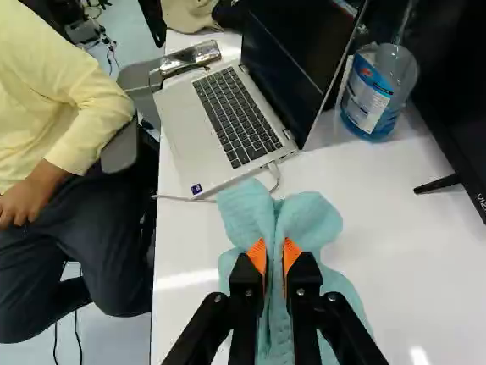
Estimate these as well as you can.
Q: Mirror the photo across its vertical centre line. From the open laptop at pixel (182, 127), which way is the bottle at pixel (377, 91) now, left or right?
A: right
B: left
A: B
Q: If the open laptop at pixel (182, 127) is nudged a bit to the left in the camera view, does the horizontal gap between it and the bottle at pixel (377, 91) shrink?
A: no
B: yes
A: A
